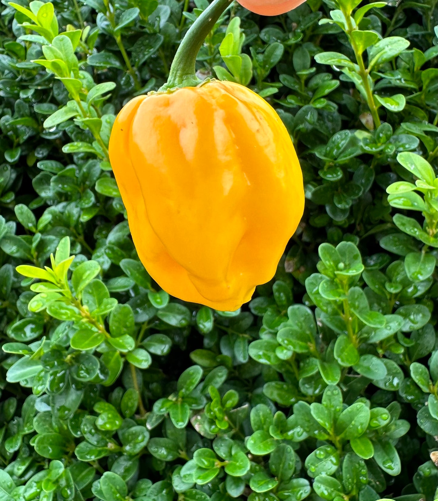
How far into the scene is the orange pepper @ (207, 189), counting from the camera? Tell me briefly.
Somewhere near 15.3 centimetres.

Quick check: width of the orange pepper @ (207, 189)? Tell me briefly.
4.1 centimetres

